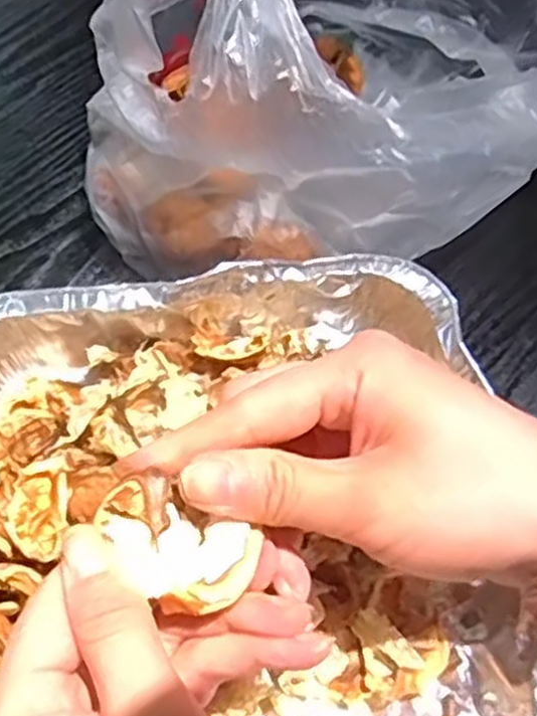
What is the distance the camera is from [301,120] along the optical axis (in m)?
0.26

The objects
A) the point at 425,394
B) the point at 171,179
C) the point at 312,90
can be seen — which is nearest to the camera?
the point at 425,394

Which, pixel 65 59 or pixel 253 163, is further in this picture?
pixel 65 59

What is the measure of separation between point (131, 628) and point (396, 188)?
0.18m

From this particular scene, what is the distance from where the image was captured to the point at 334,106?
0.26 metres

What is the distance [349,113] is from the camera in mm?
264

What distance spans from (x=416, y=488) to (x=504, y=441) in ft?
0.09

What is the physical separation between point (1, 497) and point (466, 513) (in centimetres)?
17.6

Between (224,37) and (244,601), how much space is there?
18.0cm

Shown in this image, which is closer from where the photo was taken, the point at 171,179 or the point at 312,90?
the point at 312,90

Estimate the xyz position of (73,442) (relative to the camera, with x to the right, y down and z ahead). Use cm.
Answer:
(-7.8, 3.4, 31.2)

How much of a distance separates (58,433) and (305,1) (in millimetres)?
273

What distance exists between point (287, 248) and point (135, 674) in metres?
0.18

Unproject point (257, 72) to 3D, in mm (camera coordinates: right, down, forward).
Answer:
(-4, -96, 253)

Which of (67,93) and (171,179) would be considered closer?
(171,179)

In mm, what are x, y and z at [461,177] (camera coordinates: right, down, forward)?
(78, -73, 307)

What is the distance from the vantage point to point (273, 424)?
22.8cm

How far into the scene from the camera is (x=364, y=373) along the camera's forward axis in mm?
224

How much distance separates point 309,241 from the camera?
0.33 meters

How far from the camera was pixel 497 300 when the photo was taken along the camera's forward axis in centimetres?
35.5

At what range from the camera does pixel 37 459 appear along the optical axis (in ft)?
1.02

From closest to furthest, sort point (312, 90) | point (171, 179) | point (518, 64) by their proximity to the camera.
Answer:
point (312, 90), point (171, 179), point (518, 64)

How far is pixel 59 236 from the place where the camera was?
1.284ft
